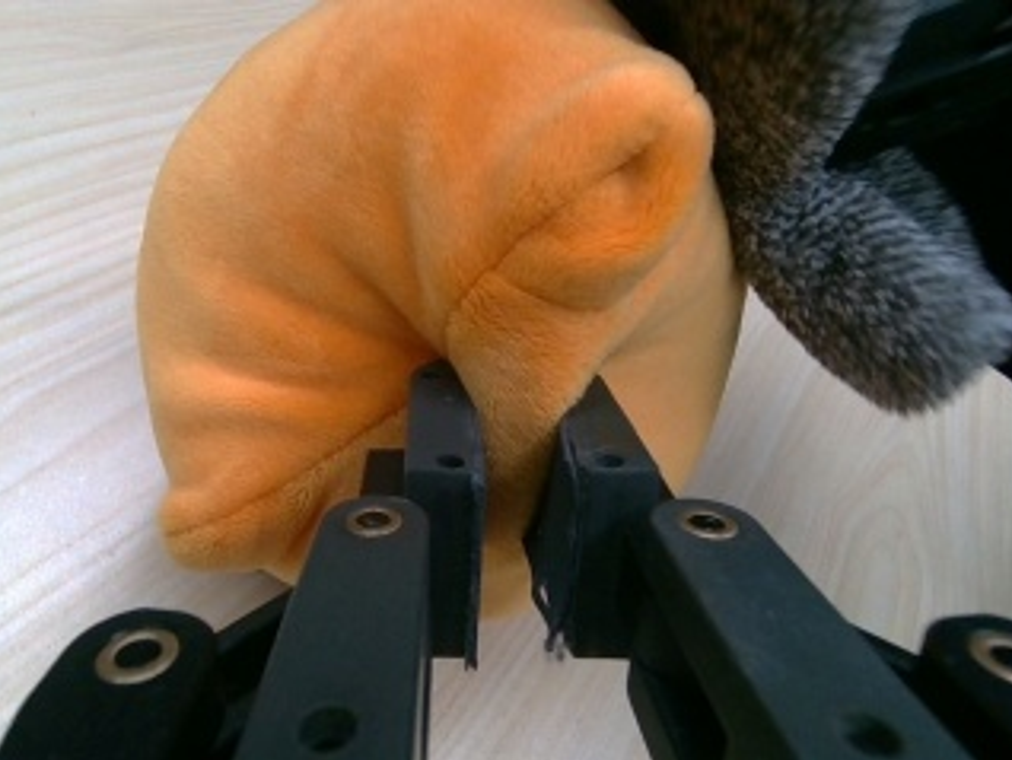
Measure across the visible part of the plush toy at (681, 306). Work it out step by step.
Real span ≈ 12.9 cm
Edge pixels: (138, 306), (1010, 306)
Apparent span = 1010 − 138 = 872 px
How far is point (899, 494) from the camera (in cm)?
26.2
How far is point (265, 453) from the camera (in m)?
0.10
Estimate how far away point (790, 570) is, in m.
0.06
